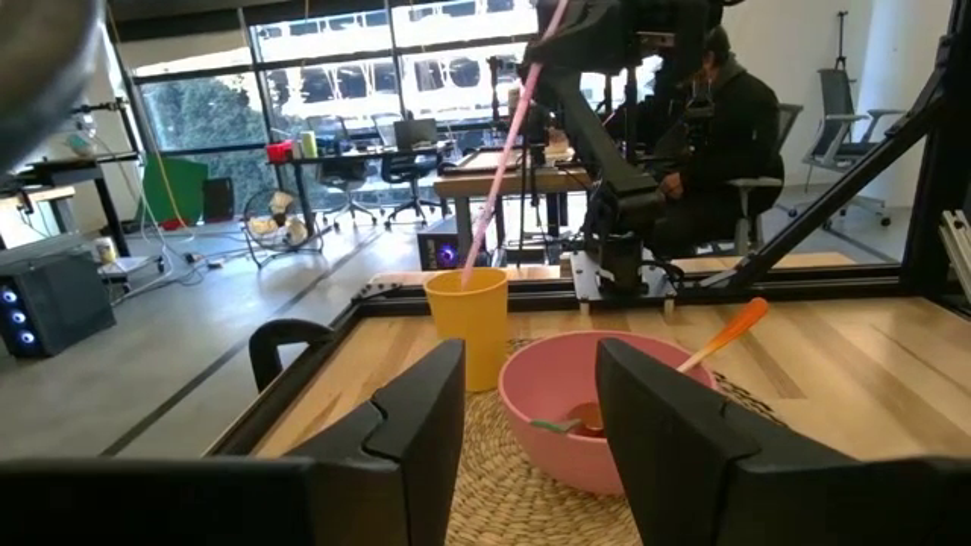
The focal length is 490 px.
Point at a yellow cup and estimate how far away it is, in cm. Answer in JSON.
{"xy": [466, 325], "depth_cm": 44.8}
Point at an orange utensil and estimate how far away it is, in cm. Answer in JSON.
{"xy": [727, 334], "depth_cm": 36.6}
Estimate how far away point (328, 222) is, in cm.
477.0
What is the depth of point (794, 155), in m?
3.95
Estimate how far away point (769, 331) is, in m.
0.56
